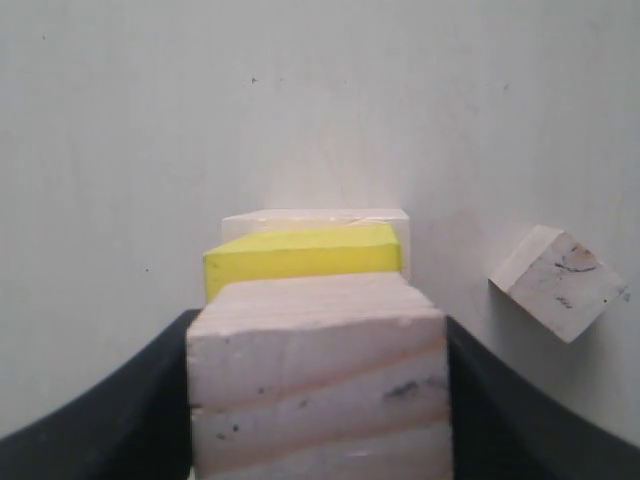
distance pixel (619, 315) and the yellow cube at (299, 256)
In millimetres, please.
Approx. 211 mm

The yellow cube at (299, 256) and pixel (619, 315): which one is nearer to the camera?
The yellow cube at (299, 256)

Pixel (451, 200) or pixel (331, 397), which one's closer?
Pixel (331, 397)

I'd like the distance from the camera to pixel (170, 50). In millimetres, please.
Approx. 291 mm

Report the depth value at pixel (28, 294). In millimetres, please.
Approx. 311 mm

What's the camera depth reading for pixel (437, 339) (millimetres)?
Approx. 89 mm

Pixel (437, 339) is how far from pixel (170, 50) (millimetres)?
Approx. 259 mm

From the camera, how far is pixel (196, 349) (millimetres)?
Approx. 89 mm

